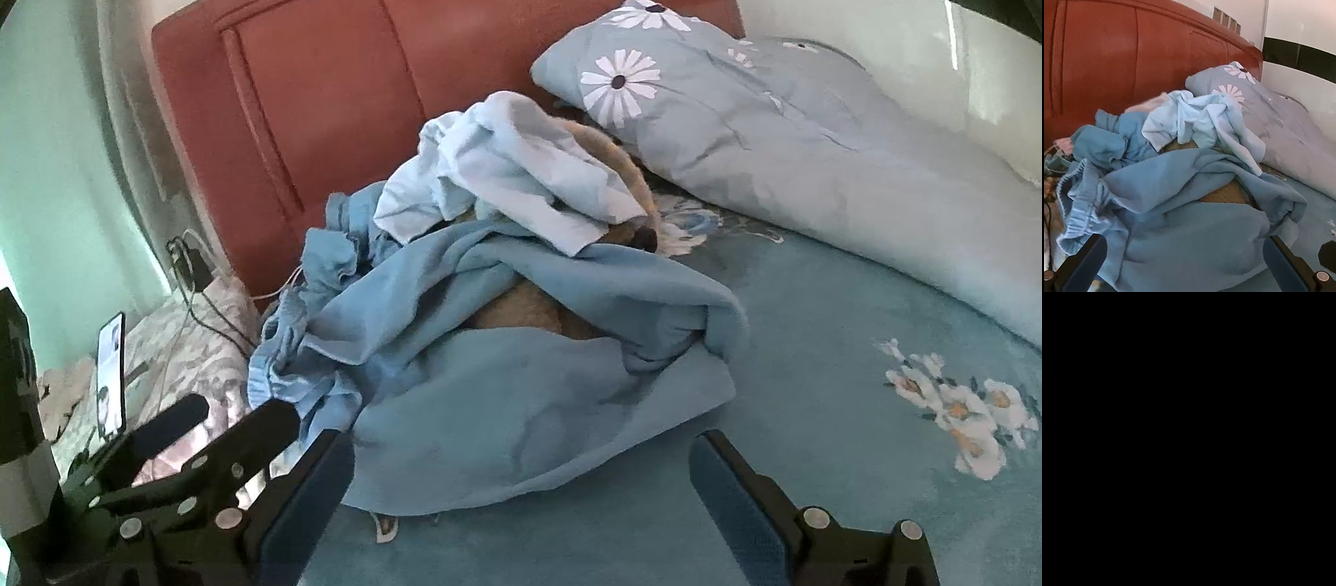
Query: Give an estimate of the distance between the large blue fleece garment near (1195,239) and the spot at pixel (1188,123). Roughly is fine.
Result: 204mm
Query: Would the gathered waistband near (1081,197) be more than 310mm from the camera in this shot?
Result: nope
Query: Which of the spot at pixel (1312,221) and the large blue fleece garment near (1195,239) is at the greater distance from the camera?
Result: the spot at pixel (1312,221)
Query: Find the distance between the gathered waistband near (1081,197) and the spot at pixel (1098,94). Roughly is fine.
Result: 446mm
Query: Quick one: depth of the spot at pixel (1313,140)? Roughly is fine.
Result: 912mm
